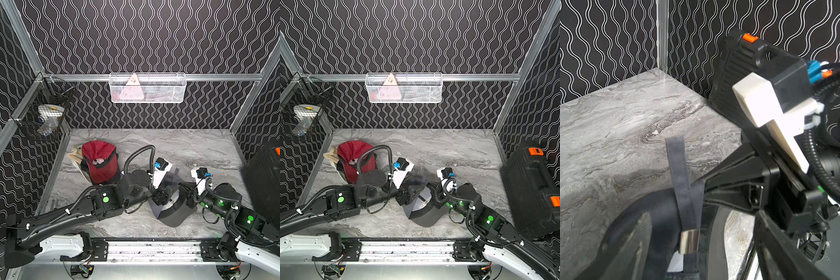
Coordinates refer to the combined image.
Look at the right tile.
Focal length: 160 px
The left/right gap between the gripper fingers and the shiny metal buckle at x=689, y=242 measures 13 mm left.
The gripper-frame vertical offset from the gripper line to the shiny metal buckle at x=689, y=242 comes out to 65 mm down.
